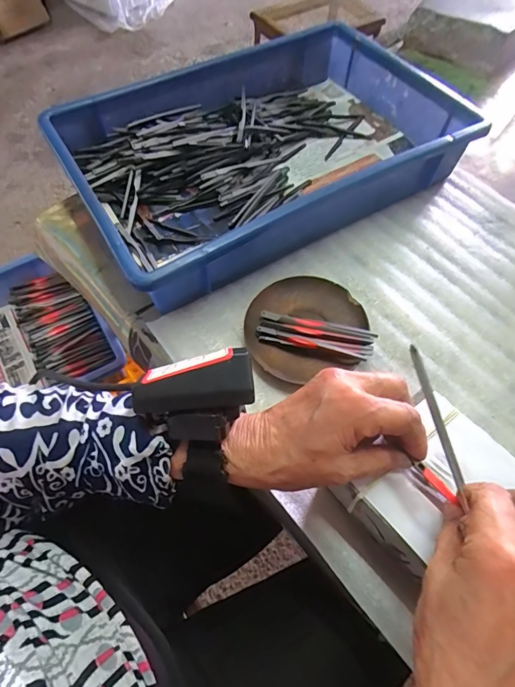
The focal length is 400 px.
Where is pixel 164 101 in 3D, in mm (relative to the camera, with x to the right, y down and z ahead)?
(-112, -293, 481)

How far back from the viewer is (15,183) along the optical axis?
4.432ft

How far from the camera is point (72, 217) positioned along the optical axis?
469 millimetres

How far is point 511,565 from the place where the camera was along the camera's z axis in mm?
170

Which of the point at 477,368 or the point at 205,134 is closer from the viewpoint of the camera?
the point at 477,368

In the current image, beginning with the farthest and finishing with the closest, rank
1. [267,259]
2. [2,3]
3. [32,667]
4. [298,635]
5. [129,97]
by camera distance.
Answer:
[2,3] → [129,97] → [267,259] → [298,635] → [32,667]

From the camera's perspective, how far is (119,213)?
0.455 meters

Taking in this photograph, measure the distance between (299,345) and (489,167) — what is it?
1.231ft

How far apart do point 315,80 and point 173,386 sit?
0.577 metres

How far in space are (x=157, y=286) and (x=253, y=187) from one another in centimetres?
20.9

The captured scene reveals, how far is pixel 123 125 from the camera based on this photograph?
0.488 metres

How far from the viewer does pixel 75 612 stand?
0.242 metres

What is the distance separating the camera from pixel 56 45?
1.671m

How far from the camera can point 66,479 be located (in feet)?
0.814

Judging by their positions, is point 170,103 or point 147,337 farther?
point 170,103

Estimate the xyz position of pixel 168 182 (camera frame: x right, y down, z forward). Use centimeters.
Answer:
(-10.4, -18.9, 46.7)

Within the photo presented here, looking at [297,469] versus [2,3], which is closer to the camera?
[297,469]

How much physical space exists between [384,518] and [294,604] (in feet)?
0.465

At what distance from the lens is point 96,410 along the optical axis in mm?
256

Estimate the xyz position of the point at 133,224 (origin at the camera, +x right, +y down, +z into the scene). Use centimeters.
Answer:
(-14.0, -13.5, 45.1)

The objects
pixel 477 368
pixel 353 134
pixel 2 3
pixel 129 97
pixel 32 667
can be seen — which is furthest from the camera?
pixel 2 3

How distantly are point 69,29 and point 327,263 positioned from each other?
6.610 feet

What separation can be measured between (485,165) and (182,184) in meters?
0.389
